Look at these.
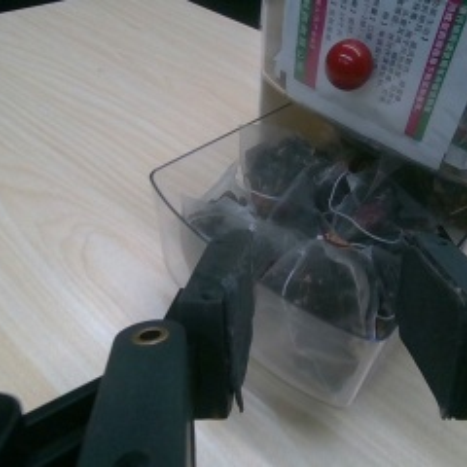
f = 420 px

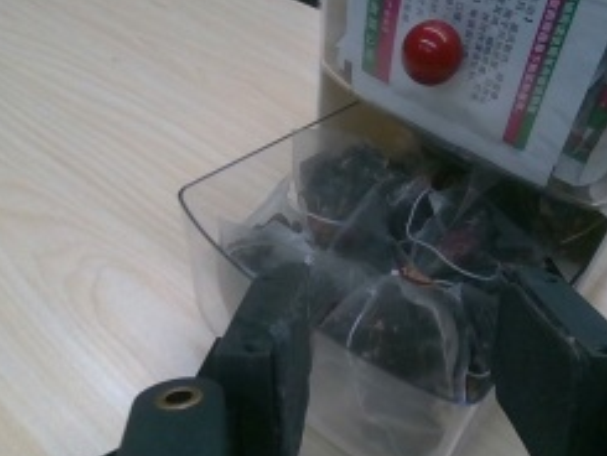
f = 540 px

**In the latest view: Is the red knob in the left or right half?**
right

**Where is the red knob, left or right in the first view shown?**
right

